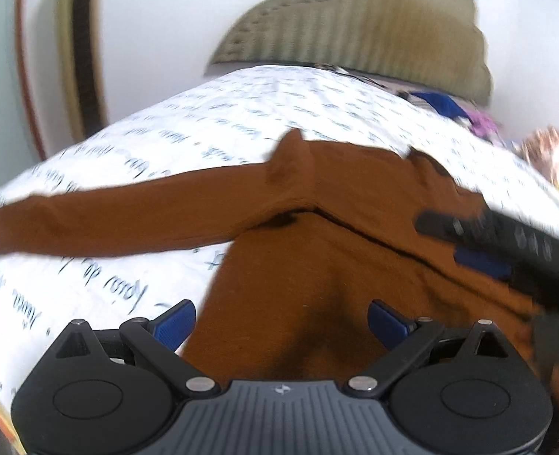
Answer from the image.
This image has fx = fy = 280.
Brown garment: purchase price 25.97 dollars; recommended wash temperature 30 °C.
Prompt: Estimate depth: the surface at (215, 36).
Response: 0.817 metres

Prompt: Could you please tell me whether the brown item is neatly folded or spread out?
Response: Spread out

Prompt: How far back from the lens is the bed near (248, 100)?
Response: 0.445 metres

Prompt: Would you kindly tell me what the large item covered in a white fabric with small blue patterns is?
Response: It is a bed.

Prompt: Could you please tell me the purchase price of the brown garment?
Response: The purchase price of the brown garment is 25.97 dollars.

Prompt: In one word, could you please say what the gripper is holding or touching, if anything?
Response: Nothing

